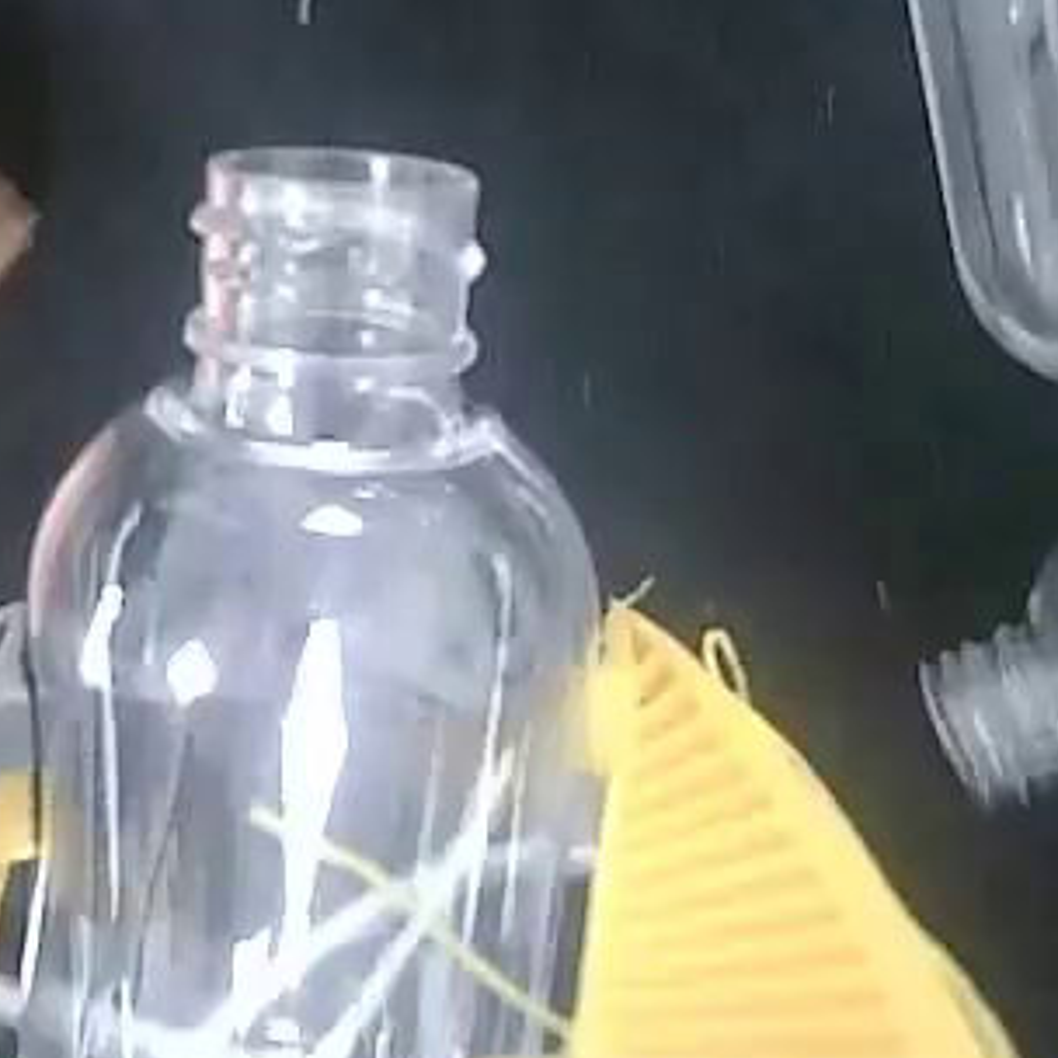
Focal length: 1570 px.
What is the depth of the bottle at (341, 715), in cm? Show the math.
Real size ≈ 4.0 cm
Edge pixels: (38, 710), (573, 719)
Size in the image = √((573 − 38)² + (719 − 710)²) = 535 px
Depth = focal length × real size ÷ size in the image = 1570 × 4.0 ÷ 535 = 11.7 cm
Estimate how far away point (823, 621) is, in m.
0.25
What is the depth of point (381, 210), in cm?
11.1
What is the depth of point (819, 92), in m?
0.24
